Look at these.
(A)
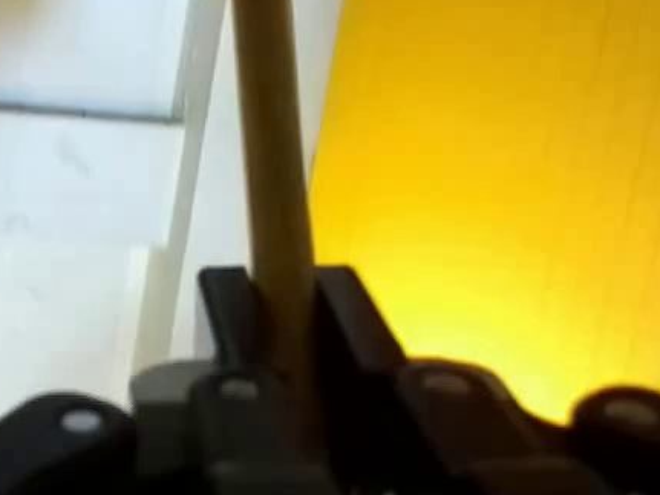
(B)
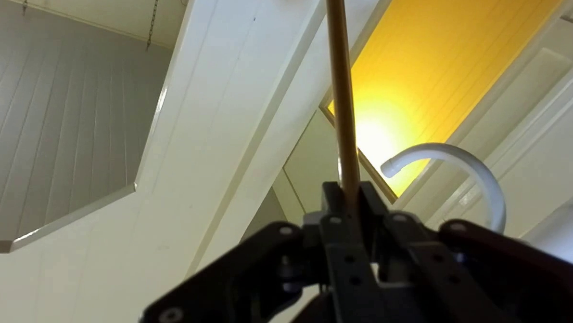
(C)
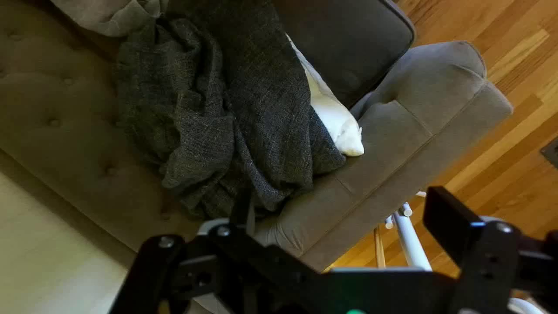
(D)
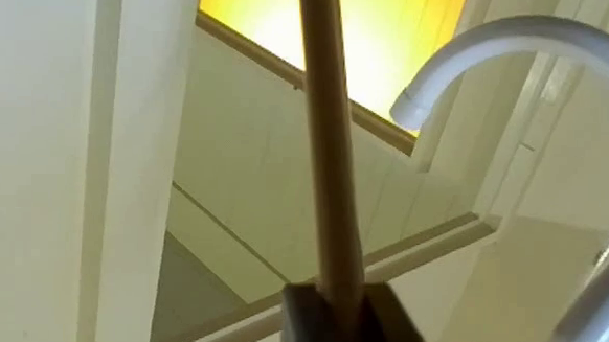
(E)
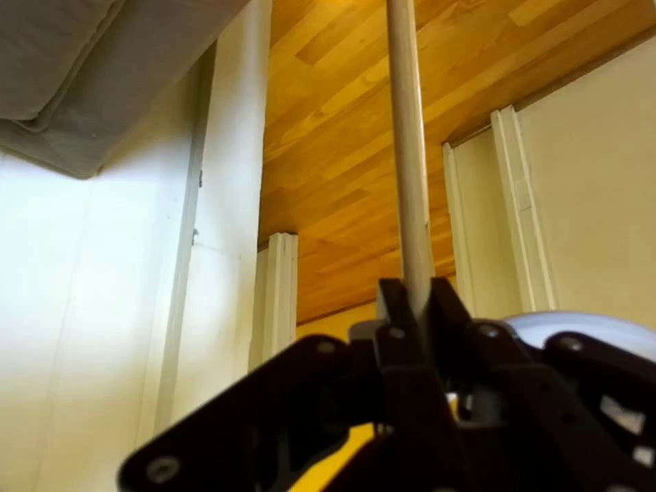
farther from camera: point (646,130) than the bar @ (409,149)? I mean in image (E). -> Yes.
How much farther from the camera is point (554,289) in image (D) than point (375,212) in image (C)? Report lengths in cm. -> 79.9 cm.
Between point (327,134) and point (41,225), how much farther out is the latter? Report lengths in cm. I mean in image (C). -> 8.5 cm.
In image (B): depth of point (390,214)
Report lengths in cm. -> 12.9 cm.
